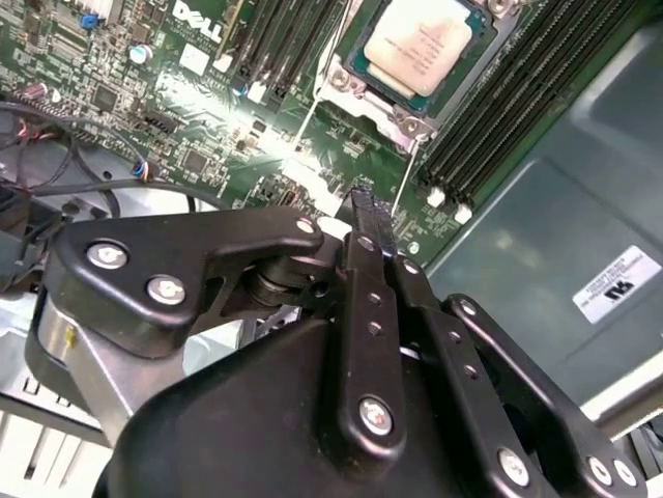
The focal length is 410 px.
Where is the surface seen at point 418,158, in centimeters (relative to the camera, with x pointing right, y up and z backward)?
(5.2, 5.2, -24.1)

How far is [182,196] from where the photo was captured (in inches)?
10.68

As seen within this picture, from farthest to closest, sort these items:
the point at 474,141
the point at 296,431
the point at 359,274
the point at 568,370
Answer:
the point at 474,141, the point at 568,370, the point at 359,274, the point at 296,431

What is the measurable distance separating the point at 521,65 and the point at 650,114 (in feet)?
0.211

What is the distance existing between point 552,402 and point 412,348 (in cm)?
3.4

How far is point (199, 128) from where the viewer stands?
0.237 m

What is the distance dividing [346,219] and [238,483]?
4.42 inches

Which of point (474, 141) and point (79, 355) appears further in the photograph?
point (474, 141)

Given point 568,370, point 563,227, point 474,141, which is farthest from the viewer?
point 474,141

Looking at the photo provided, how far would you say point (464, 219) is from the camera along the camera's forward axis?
0.789 ft

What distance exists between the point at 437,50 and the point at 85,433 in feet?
0.981

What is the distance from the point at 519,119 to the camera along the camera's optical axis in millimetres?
226

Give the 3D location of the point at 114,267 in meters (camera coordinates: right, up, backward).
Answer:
(-0.037, -0.003, -0.070)

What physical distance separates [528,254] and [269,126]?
0.154 meters

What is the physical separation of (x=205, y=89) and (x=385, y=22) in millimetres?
102

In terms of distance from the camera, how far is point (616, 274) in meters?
0.152

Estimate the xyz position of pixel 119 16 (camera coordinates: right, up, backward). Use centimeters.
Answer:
(-10.7, 11.8, -20.7)

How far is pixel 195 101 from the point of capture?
229 mm

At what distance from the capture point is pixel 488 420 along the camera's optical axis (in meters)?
0.073

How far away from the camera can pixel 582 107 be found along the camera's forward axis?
8.58 inches

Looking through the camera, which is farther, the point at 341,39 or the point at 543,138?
the point at 543,138

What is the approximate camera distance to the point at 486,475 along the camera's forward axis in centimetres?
6.2
